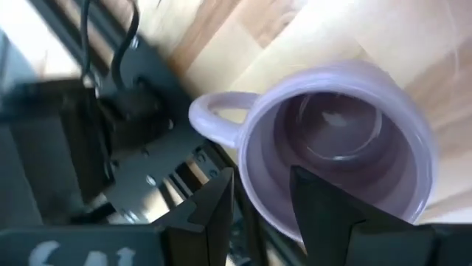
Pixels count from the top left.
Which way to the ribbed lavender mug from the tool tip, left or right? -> right
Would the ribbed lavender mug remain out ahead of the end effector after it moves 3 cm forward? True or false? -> true
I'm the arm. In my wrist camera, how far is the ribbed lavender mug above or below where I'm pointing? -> 0.3 cm up
